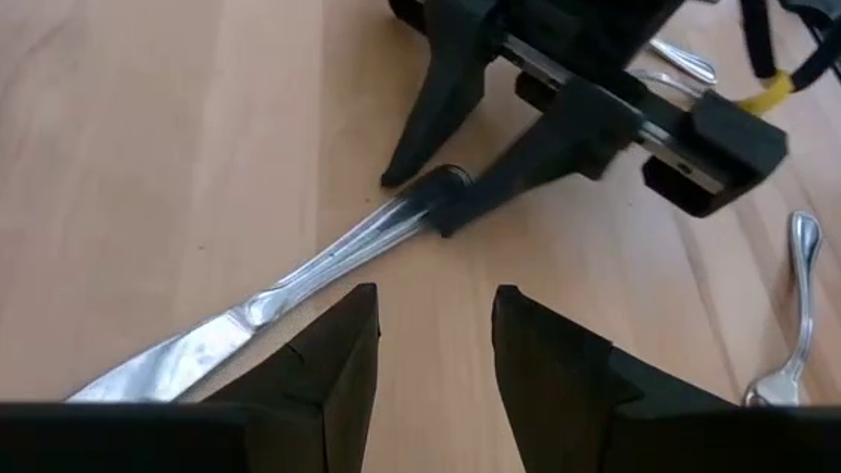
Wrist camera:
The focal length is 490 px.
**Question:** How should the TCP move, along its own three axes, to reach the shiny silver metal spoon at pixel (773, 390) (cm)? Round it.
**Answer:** 16 cm to the right, 9 cm down and 8 cm forward.

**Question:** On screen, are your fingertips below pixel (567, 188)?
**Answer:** Yes.

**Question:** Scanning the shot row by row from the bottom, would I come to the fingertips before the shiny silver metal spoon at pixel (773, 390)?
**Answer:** No.

